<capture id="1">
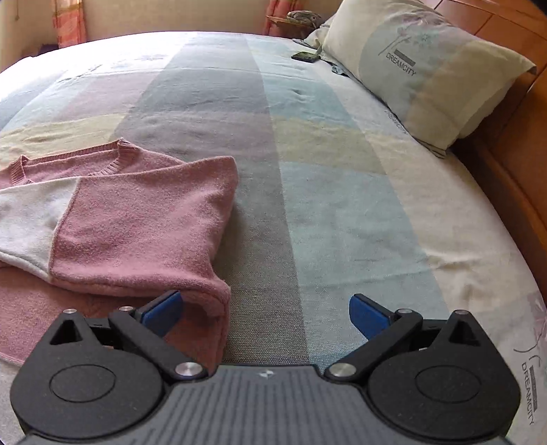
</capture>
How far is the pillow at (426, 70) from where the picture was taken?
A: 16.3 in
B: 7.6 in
A
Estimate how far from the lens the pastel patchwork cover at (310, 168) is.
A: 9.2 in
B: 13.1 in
B
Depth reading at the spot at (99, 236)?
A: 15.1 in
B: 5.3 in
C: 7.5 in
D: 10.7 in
C
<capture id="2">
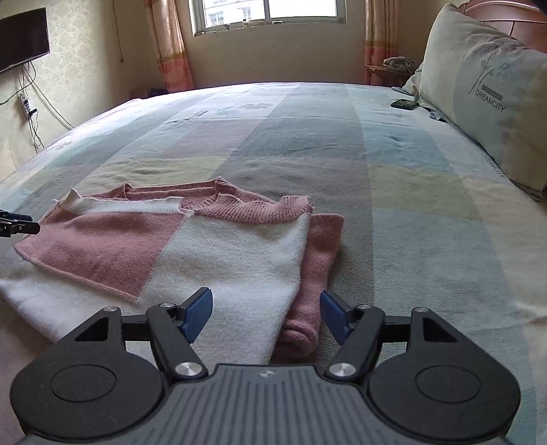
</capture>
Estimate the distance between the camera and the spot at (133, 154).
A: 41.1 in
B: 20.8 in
B
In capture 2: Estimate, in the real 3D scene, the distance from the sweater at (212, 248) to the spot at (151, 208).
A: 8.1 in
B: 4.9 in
B
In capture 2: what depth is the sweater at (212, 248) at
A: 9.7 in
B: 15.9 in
A
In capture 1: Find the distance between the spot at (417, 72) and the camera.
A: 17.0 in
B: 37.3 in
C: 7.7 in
A
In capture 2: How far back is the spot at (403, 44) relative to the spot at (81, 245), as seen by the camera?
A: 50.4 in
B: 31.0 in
A
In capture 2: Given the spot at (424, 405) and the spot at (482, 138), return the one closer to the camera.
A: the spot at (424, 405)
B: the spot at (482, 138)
A
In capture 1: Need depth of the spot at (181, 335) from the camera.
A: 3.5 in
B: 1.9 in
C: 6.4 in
C
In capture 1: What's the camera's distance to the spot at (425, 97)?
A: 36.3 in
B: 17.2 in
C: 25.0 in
B
